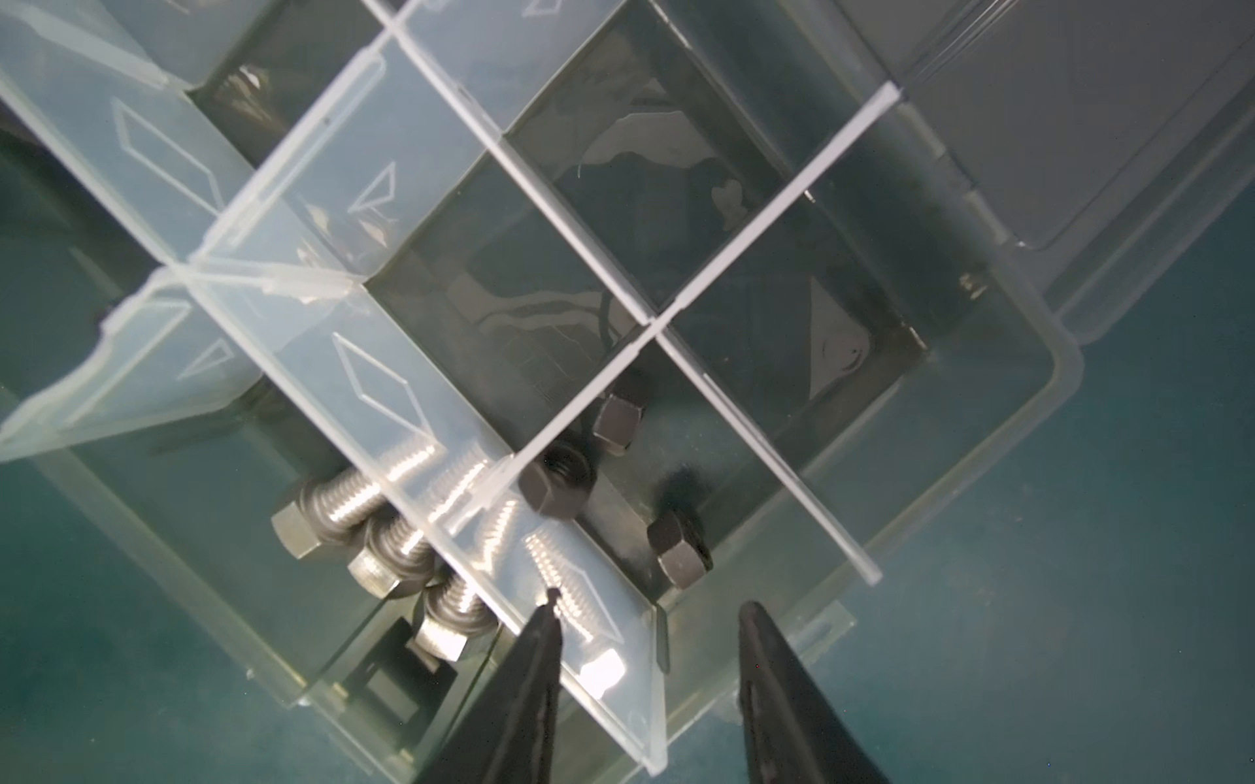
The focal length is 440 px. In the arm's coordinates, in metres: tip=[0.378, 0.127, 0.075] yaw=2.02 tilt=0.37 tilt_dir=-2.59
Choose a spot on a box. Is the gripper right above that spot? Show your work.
Box: pixel (1018, 419)
Where the gripper would land: (644, 515)
Offset right in the picture ≈ 0.094 m
Offset up in the picture ≈ 0.039 m
Picture right, in the arm's axes = (cos(yaw), sin(yaw)) = (cos(2.02), sin(2.02)) = (-0.434, 0.901)
Picture up, in the arm's axes = (-sin(yaw), cos(yaw)) = (-0.901, -0.434)
Move = offset right · picture right + offset up · picture up = 0.094 · (-0.434, 0.901) + 0.039 · (-0.901, -0.434) = (-0.076, 0.068) m
New position = tip + move = (0.378, 0.127) + (-0.076, 0.068) = (0.302, 0.195) m
Length of the move = √((-0.076)² + 0.068²) = 0.102 m
Lined up (within 0.02 m)? 0.102 ≥ 0.02, so no
